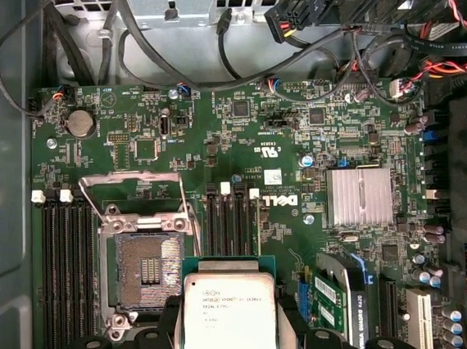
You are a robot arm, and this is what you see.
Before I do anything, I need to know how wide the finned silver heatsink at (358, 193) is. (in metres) 0.046 m
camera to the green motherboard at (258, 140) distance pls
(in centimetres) 24.9 cm
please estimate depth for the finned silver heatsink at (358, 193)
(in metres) 0.234 m
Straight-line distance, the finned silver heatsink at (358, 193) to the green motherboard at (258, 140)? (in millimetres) 82 mm
